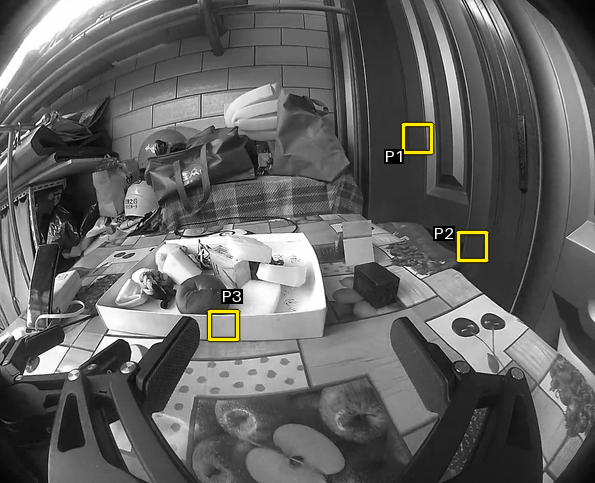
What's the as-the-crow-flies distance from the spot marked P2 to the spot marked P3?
64.4 cm
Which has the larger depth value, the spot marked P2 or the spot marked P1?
the spot marked P1
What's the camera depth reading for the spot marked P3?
21.8 cm
